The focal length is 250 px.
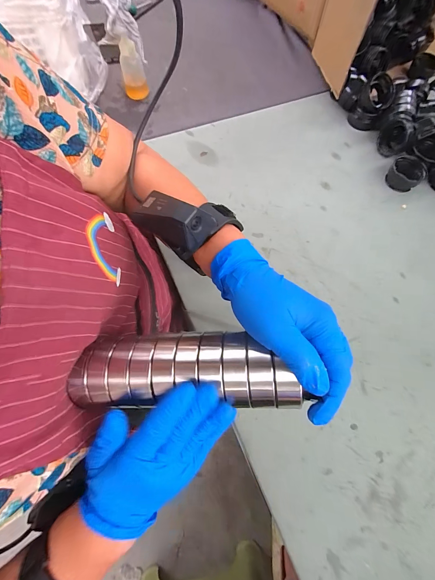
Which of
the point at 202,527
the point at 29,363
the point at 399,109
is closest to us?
the point at 29,363

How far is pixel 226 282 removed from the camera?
203mm

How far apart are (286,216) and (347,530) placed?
451 mm

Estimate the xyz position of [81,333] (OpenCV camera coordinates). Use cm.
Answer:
(-10.5, 3.4, 20.1)

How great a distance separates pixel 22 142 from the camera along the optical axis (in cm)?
16.7

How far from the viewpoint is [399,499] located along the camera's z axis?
1.006 ft

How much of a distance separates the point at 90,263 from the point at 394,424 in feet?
1.36

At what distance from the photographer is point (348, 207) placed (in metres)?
0.47

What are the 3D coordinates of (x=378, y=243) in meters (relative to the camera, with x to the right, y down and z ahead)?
(0.288, -0.083, 0.446)

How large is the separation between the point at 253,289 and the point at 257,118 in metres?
0.54

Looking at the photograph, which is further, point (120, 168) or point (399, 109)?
point (399, 109)

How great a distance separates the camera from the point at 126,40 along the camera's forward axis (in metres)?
0.51

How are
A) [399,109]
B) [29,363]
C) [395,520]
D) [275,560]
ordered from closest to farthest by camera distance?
1. [29,363]
2. [395,520]
3. [399,109]
4. [275,560]

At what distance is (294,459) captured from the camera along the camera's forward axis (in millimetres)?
322

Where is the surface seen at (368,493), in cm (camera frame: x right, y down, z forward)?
(18.6, 25.0, 31.0)

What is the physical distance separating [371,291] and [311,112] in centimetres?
44.3

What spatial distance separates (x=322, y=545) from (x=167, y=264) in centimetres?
41.1

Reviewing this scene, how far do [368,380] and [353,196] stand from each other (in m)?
0.34

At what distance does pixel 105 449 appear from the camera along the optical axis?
8.03 inches

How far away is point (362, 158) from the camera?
522 millimetres

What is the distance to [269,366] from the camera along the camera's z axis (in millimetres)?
202

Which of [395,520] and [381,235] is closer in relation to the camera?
[395,520]

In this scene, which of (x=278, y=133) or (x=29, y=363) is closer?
(x=29, y=363)
